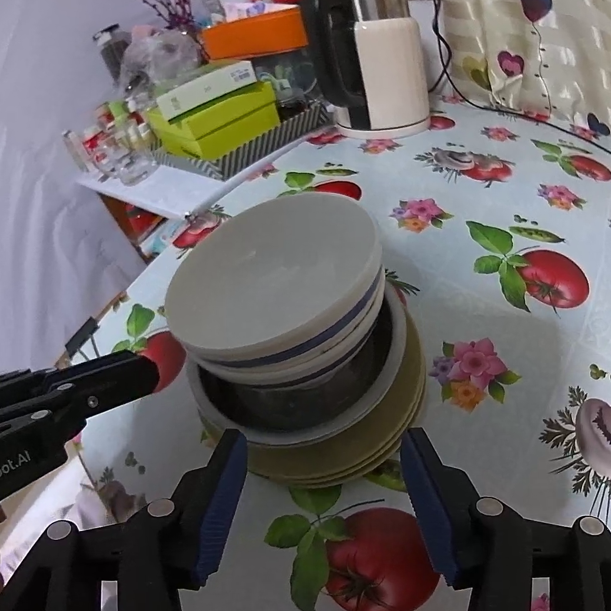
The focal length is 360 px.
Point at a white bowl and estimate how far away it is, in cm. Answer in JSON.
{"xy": [284, 276], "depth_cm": 15.8}
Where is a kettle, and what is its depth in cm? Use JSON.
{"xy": [366, 50], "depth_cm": 34.1}
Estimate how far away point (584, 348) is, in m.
0.212
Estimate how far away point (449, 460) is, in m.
0.198
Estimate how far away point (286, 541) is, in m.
0.192
